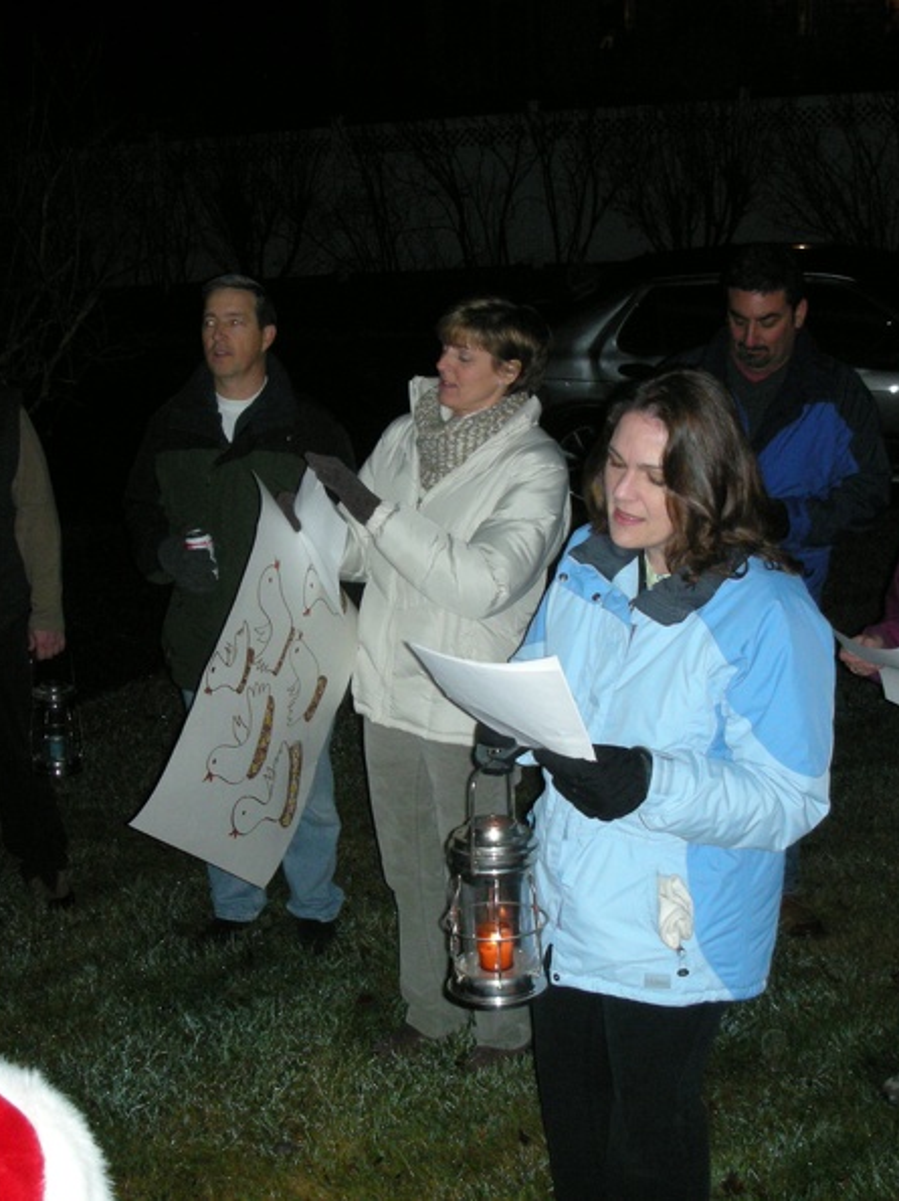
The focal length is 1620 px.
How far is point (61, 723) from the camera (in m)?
4.506
